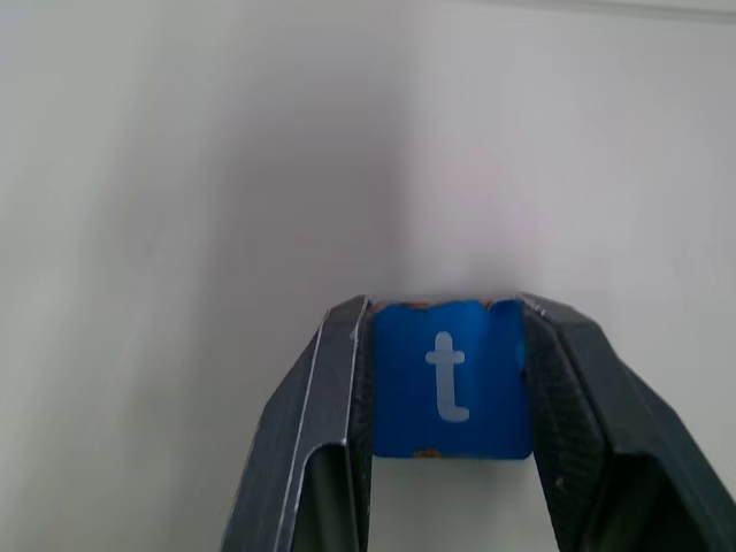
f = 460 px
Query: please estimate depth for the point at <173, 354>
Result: The estimated depth of the point at <173, 354> from the camera is 9.7cm.
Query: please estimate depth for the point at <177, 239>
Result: The estimated depth of the point at <177, 239> from the camera is 10.6cm.
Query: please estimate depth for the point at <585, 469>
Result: The estimated depth of the point at <585, 469> from the camera is 6.2cm.
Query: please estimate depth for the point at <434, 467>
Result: The estimated depth of the point at <434, 467> from the camera is 8.9cm.
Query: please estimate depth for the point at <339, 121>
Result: The estimated depth of the point at <339, 121> from the camera is 11.2cm.
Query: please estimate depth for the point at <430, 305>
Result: The estimated depth of the point at <430, 305> from the camera is 9.8cm.
